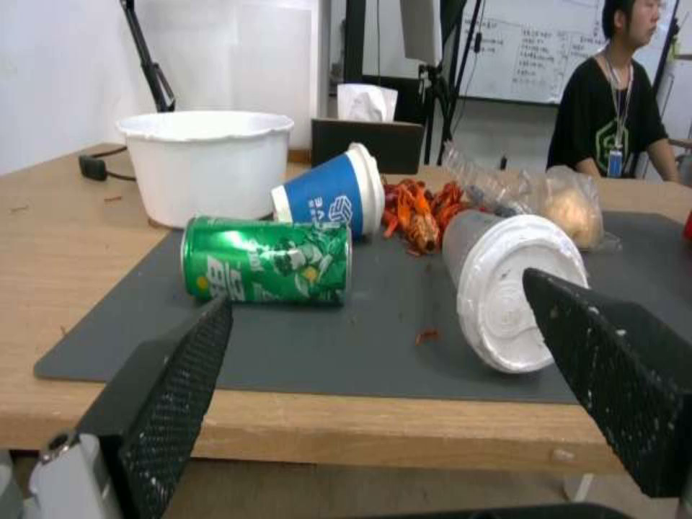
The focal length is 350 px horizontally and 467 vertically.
From the camera's viewpoint, the closer of the spot at pixel (537,42) and the can at (267,260) is the can at (267,260).
Seen from the camera, the spot at pixel (398,461) lies at a depth of 0.217 metres.
The range from the camera to the spot at pixel (562,450) is 0.215 metres.
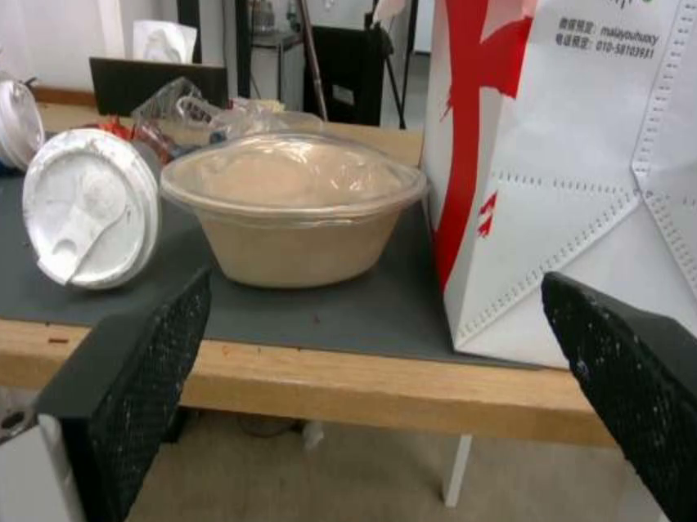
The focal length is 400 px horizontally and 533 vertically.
From the camera's viewpoint, the closer of the spot at pixel (39,340) and the spot at pixel (688,443) is the spot at pixel (688,443).
Seen from the camera, the spot at pixel (677,143) lies at a depth of 0.238 metres.
The range from the camera to the spot at pixel (254,445) is 1.248 metres.
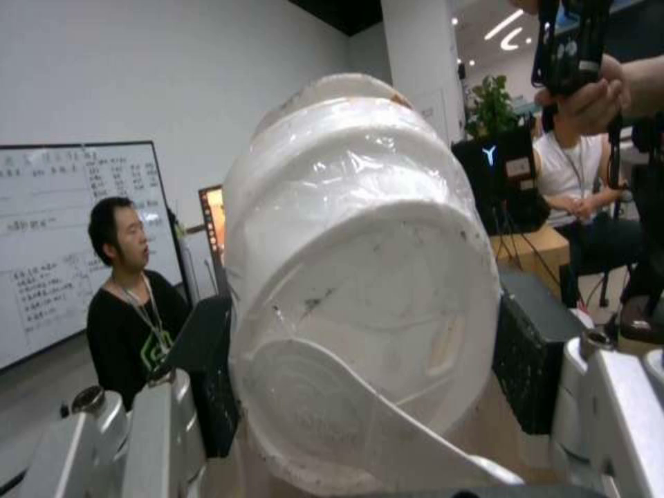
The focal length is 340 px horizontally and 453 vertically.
From the camera's viewpoint, the closer of the spot at pixel (480,67) and the spot at pixel (97,144) is the spot at pixel (97,144).
Seen from the camera, the spot at pixel (487,169) lies at a depth of 1.476 metres.
The range from the camera to the spot at pixel (471,166) is 1.507 metres.
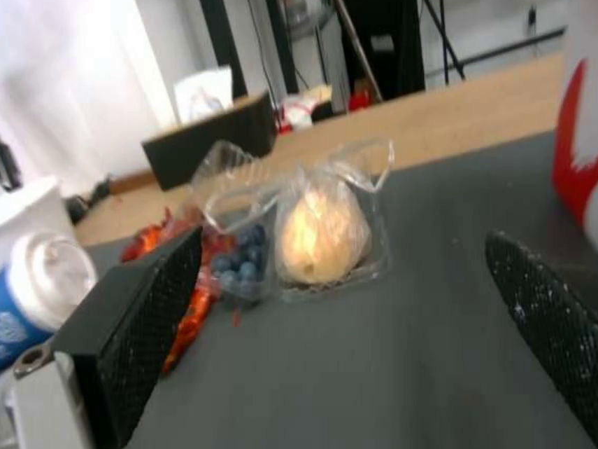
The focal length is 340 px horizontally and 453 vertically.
From the camera's viewpoint, the closer of the bun at (322,231) and the spot at pixel (570,445) is the spot at pixel (570,445).
Seen from the camera, the spot at pixel (30,223) lies at a depth of 0.458 metres.
The range from the camera to the spot at pixel (157,73) is 0.692 metres.
